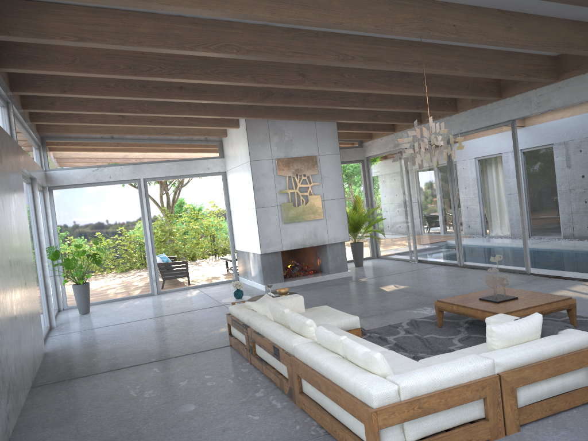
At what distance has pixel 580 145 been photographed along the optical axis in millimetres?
12409

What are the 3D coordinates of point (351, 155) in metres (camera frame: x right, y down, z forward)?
(1.53, -1.73, 13.52)

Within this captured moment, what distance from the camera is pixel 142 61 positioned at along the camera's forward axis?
676 centimetres

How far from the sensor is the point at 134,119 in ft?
32.8

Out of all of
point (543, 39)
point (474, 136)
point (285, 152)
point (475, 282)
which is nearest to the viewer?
point (543, 39)

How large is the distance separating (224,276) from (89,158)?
406 centimetres

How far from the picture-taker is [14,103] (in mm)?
7329

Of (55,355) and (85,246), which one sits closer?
(55,355)

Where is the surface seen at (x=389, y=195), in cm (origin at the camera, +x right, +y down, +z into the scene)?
(240, -63, 1287)

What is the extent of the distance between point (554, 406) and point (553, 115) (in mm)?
11409

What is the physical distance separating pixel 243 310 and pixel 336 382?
2.66 m

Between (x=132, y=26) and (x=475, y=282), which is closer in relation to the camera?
(x=132, y=26)

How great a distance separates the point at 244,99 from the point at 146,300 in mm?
5165

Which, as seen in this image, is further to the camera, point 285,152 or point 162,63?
point 285,152

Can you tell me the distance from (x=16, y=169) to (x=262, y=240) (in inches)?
192

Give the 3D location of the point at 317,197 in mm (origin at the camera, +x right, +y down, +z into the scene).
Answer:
(507, -483, 10836)

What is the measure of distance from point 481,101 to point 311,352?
23.2ft

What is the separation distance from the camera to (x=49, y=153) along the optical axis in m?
11.0

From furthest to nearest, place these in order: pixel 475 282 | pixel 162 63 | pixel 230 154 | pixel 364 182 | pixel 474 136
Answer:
1. pixel 364 182
2. pixel 230 154
3. pixel 474 136
4. pixel 475 282
5. pixel 162 63

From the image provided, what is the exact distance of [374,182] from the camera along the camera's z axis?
44.2ft

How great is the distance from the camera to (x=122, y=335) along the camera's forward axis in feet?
25.8

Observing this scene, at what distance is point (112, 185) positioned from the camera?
11424 mm

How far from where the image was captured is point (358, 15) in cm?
527
